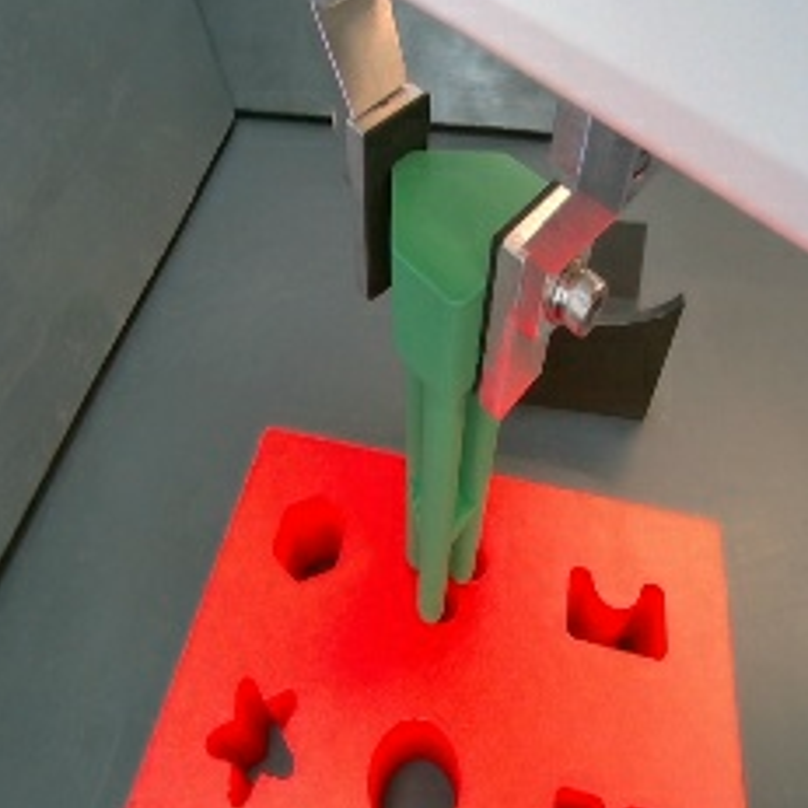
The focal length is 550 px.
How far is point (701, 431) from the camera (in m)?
0.34
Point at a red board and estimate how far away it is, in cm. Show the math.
Location: (582, 683)
Endpoints: (187, 652), (729, 652)
Apparent span = 729 - 187 = 542 px
True span ≈ 23.2 cm
Distance = focal length · true span / apparent span = 550 · 23.2 / 542 = 23.5 cm
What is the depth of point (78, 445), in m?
0.36
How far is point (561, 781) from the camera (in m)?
0.21
